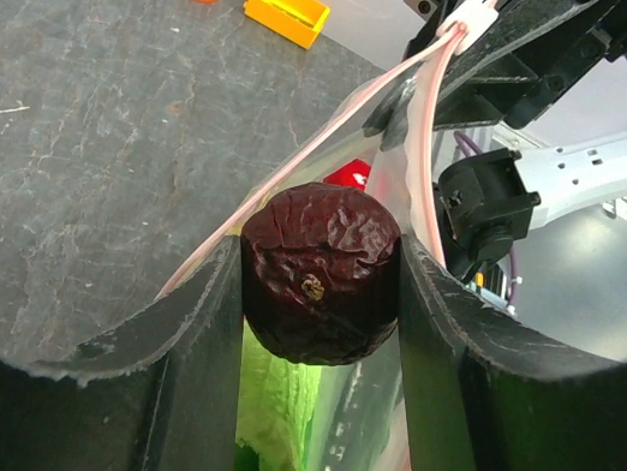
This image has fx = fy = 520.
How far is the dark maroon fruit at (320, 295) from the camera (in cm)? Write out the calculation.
Actual span: about 4.9 cm
Edge pixels: (320, 182), (320, 364)
Apparent span = 364 - 182 = 182 px
Depth = focal length * actual span / apparent span = 520 * 4.9 / 182 = 14.0 cm
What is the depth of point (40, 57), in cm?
51.5
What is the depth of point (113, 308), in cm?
40.9
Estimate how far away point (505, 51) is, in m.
0.168
